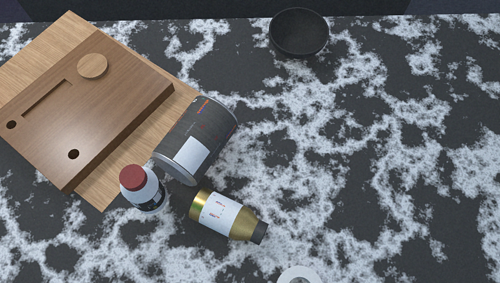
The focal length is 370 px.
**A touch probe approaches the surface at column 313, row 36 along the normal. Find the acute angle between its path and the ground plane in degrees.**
Roughly 49°.

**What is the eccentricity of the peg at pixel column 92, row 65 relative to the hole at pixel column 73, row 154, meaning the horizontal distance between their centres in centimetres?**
Roughly 14.6 centimetres.

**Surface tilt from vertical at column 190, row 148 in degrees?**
Roughly 68°.

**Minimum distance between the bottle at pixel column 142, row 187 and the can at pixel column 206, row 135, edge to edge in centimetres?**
Roughly 1.7 centimetres.

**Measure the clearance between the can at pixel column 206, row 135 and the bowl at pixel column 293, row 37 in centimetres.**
Roughly 14.4 centimetres.

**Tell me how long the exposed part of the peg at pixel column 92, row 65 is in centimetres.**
Roughly 0.8 centimetres.

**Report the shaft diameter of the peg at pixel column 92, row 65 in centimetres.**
Roughly 4.6 centimetres.

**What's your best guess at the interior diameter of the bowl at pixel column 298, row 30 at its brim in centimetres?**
Roughly 9.2 centimetres.

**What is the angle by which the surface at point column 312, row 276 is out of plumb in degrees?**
Roughly 90°.

